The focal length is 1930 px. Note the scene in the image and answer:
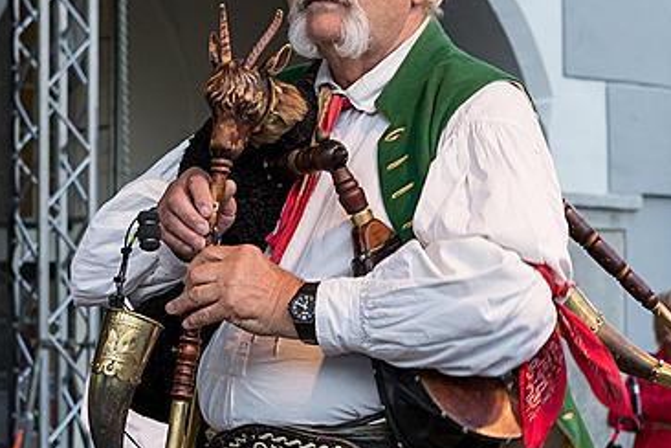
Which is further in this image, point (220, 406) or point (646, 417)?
point (646, 417)

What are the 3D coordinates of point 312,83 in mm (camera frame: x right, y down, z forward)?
(-36, -222, 3064)

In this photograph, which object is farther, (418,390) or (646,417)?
(646,417)

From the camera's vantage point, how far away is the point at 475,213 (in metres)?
2.72

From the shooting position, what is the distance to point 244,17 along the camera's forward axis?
1195 centimetres

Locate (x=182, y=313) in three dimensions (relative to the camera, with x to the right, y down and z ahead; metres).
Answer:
(-0.22, 0.13, 2.75)

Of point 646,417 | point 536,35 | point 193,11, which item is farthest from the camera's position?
point 193,11

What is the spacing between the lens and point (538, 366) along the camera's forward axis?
2786mm

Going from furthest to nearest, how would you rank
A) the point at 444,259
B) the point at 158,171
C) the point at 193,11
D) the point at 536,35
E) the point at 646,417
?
the point at 193,11 → the point at 536,35 → the point at 646,417 → the point at 158,171 → the point at 444,259

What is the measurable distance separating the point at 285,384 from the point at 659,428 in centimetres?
515

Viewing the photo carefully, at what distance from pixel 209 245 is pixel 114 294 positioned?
0.31 m

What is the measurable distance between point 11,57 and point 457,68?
4.82m

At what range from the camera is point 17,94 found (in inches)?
287

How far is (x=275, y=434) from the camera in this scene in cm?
281

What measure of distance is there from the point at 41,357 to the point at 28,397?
238 mm

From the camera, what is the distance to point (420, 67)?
2.92 metres

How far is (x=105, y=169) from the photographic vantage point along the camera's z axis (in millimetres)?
11219

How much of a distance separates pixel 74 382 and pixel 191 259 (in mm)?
4375

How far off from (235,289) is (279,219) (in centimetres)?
29

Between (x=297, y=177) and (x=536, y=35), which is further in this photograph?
(x=536, y=35)

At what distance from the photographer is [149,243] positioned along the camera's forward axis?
2914mm

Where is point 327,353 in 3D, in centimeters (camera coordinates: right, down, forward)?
(-1, 19, 277)

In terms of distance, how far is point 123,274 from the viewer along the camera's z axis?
118 inches
